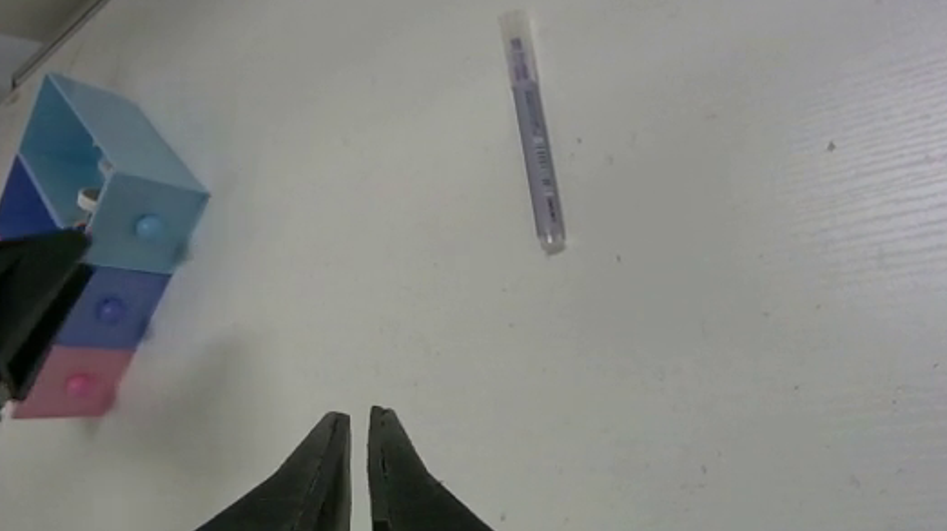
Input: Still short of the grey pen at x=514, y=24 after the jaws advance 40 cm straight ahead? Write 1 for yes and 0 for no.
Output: 0
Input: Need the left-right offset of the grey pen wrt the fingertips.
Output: right by 6.8 cm
